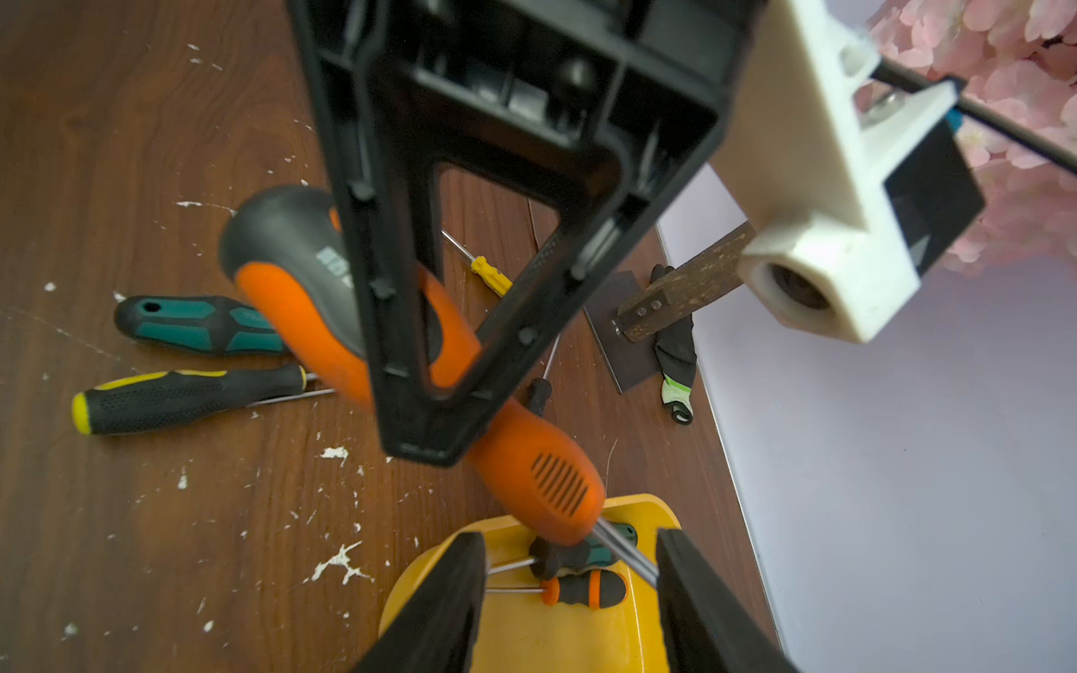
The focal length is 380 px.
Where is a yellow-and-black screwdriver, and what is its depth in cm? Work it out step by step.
Position in the image: (155, 400)
Opposite edges: (196, 371), (205, 416)
Size in pixels = sqrt((205 - 196)^2 + (416 - 371)^2) = 46 px
Real size ≈ 2.3 cm
Distance from the camera = focal length * real size / size in pixels = 380 * 2.3 / 46 = 19.0 cm
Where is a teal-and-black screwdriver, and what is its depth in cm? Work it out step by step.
Position in the image: (211, 326)
Opposite edges: (201, 296), (201, 353)
Size in pixels = 353 - 296 = 57 px
Real size ≈ 3.0 cm
Distance from the camera = focal length * real size / size in pixels = 380 * 3.0 / 57 = 20.0 cm
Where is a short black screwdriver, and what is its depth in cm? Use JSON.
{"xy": [596, 590], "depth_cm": 29.4}
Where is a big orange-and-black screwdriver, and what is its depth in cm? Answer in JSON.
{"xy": [282, 244], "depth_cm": 6.6}
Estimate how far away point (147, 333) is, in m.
0.199
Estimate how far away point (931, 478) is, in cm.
41.7
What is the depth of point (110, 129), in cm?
23.9
